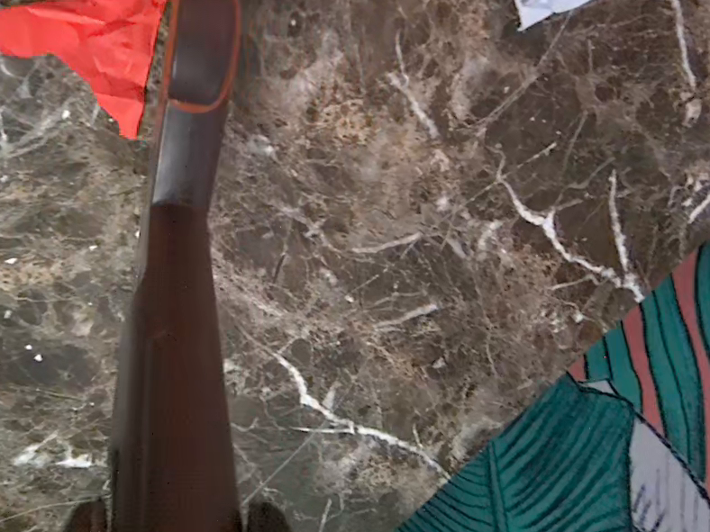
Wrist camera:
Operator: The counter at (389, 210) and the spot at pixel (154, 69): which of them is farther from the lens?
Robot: counter at (389, 210)
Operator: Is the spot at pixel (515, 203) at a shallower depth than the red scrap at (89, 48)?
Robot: Nope.
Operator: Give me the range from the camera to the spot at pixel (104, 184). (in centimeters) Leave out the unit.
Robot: 25.1
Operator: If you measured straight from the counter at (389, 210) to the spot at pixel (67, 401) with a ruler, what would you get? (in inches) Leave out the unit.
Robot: 7.7
